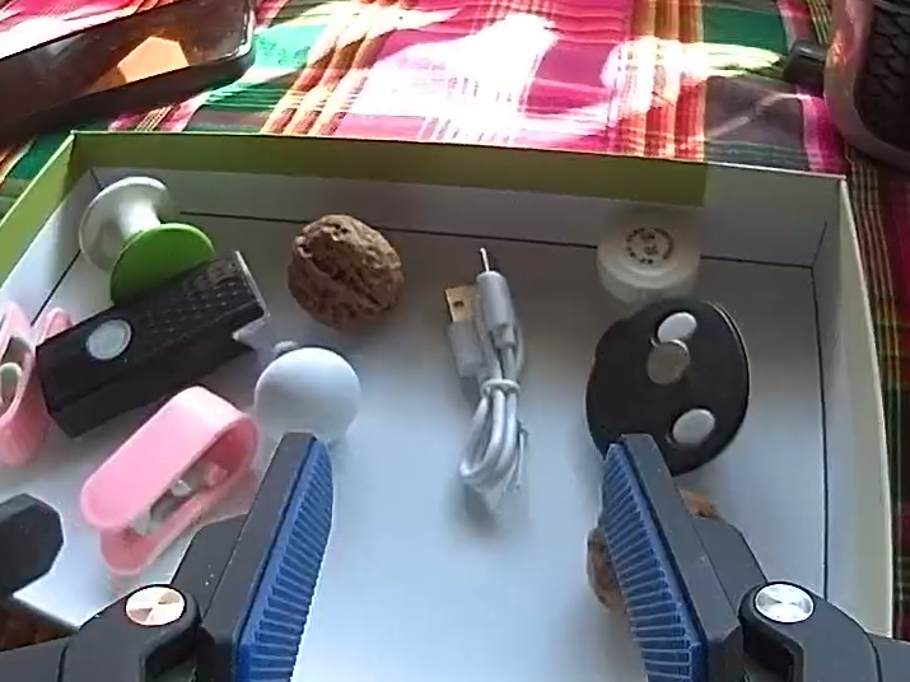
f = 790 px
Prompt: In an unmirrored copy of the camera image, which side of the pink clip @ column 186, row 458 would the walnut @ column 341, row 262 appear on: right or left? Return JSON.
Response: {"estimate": "right"}

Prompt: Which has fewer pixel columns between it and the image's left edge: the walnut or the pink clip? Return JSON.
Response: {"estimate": "the pink clip"}

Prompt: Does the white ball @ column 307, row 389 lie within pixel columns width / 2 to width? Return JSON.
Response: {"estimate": "no"}

